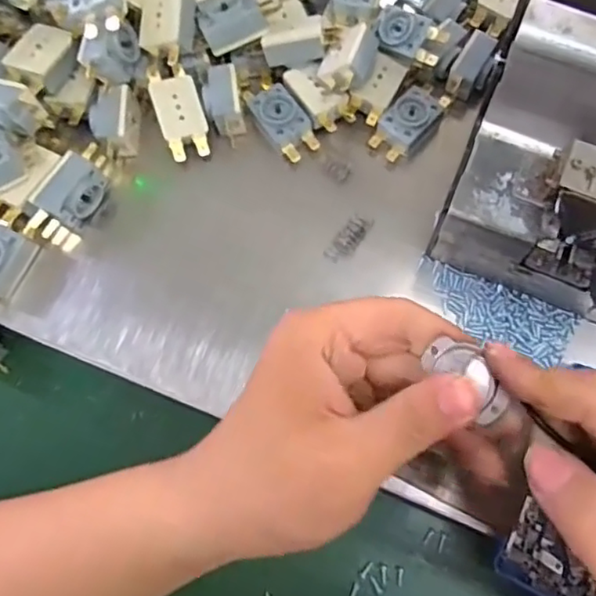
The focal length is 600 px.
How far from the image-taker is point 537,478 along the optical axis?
0.20m

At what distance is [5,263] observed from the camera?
357mm

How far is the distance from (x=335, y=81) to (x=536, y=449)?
24.1 centimetres

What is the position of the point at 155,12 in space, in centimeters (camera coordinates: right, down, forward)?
(-8.6, -17.3, 35.8)

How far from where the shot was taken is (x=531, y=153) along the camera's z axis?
280 millimetres

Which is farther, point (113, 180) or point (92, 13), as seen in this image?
point (113, 180)

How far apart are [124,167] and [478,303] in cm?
23.6

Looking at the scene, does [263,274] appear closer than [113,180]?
Yes

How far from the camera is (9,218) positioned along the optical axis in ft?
1.21

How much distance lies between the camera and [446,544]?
0.34 m

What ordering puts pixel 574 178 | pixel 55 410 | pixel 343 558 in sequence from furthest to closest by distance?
pixel 55 410
pixel 343 558
pixel 574 178

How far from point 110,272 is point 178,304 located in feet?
0.15

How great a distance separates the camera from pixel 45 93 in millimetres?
369

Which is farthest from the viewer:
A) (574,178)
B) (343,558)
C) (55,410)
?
(55,410)

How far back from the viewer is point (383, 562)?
0.34 meters

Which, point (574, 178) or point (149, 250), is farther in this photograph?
point (149, 250)

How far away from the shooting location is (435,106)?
361mm

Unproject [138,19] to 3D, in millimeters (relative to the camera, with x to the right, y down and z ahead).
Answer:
(-97, -171, 365)

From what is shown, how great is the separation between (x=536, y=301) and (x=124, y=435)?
9.84 inches

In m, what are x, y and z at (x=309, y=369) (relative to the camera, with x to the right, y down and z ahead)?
(0.005, 0.026, 0.233)

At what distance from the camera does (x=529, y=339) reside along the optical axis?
13.17 inches

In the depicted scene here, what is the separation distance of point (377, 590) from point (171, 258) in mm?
217

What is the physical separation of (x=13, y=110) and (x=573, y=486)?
1.089 feet
